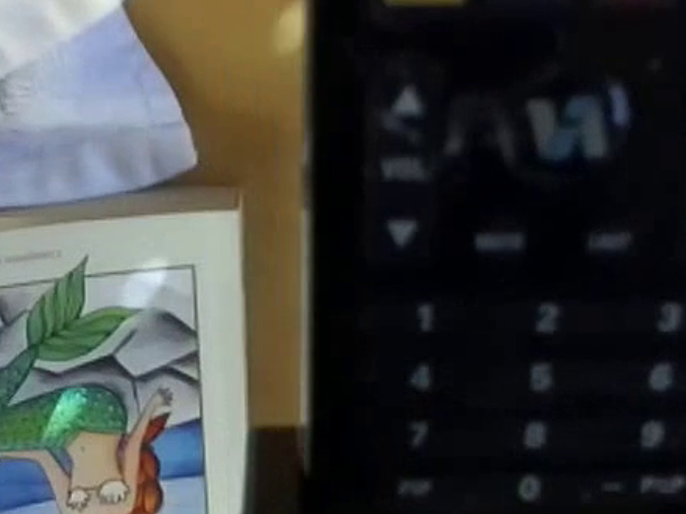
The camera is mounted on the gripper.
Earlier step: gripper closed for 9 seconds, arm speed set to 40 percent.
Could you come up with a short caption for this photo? Blurry remote beside mermaid artwork
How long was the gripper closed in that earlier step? 9 seconds
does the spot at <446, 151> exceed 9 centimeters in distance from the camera yes
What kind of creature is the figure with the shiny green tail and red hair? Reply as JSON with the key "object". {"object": "mermaid"}
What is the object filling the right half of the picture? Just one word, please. Remote
